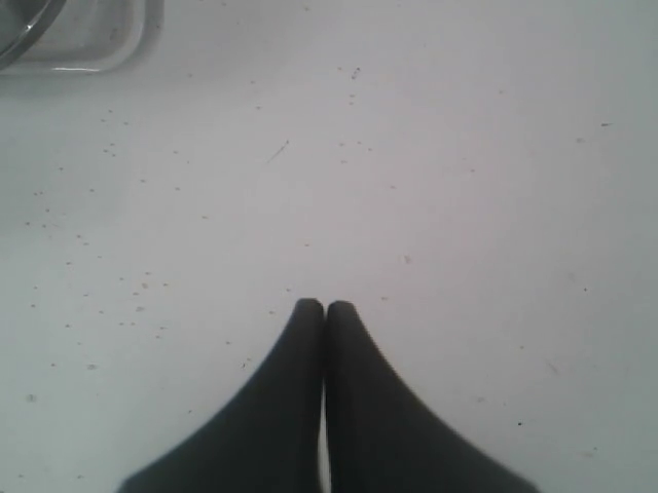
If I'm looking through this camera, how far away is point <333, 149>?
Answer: About 31.6 centimeters
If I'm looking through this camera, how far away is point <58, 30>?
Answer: About 32.9 centimeters
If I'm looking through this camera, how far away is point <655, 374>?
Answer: About 29.2 centimeters
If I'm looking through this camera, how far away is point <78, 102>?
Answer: About 32.9 centimeters
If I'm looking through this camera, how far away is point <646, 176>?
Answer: About 30.2 centimeters
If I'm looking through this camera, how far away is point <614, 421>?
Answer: About 29.1 centimeters
